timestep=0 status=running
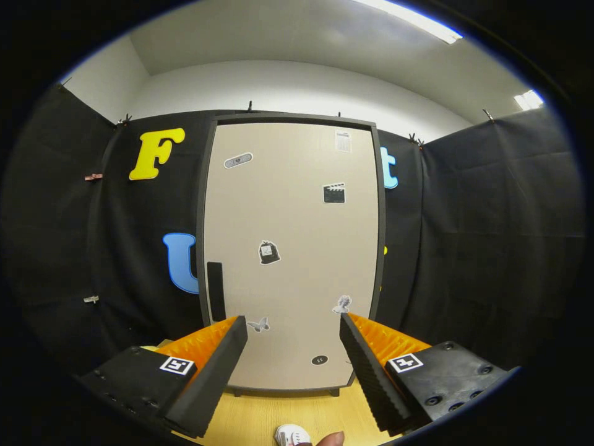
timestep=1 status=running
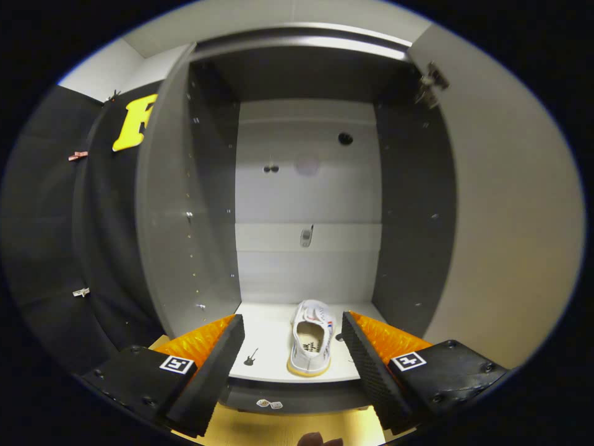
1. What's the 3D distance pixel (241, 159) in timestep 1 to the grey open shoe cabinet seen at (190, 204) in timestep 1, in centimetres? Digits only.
25.0
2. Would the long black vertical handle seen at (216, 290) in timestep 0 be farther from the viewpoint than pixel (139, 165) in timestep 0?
no
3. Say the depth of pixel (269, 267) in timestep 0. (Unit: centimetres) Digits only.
39.1
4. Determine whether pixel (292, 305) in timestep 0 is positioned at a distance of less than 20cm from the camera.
no
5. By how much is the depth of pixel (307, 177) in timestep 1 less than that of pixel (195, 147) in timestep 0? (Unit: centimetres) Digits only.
38.8
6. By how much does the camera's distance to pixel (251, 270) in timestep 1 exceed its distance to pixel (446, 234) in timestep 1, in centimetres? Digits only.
26.4
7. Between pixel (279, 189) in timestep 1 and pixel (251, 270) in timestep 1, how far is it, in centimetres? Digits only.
23.5
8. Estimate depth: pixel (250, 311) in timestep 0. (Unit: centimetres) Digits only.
38.2
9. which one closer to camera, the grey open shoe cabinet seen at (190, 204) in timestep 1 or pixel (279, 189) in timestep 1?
grey open shoe cabinet seen at (190, 204) in timestep 1
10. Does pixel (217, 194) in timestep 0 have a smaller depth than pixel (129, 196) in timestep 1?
yes
